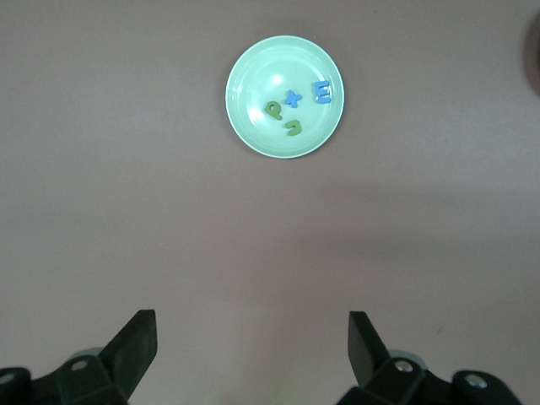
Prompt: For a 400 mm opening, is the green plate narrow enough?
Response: yes

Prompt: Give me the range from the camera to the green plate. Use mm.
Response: about 568 mm

